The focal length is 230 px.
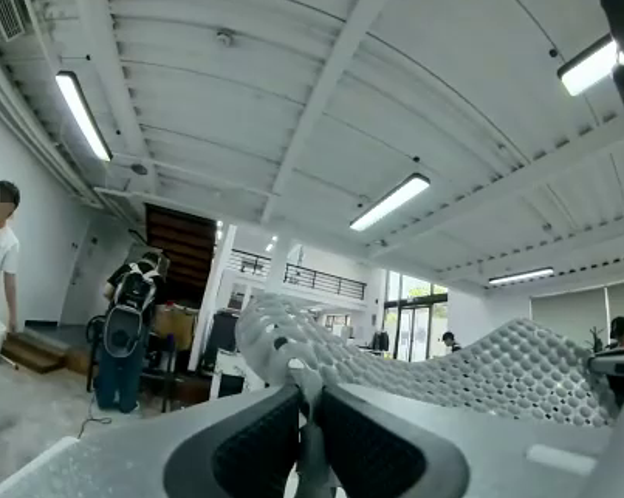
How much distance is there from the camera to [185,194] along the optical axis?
128.44 inches

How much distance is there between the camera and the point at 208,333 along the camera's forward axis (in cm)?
334.2

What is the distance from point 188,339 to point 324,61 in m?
3.414

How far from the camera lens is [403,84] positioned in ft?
4.916

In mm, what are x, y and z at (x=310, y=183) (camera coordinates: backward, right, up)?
(-2819, -18, 801)

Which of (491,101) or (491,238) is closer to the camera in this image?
(491,101)

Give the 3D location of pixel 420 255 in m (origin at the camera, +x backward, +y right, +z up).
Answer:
(-4.232, 2.056, -0.107)

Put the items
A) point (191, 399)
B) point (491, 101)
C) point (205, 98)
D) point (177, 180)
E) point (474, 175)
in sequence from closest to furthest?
point (491, 101)
point (205, 98)
point (474, 175)
point (191, 399)
point (177, 180)

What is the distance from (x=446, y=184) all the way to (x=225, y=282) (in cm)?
432.2

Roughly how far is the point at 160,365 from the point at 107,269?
238.0 centimetres

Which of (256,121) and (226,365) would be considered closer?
(256,121)

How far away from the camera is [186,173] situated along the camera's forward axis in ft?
9.695

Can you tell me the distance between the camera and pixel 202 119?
6.750 feet

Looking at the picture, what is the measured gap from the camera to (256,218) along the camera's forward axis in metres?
3.561

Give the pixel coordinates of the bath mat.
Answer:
(513,361)

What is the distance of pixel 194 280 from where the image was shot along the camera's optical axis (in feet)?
13.888

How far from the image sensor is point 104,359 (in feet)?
5.493

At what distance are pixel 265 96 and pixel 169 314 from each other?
110.11 inches
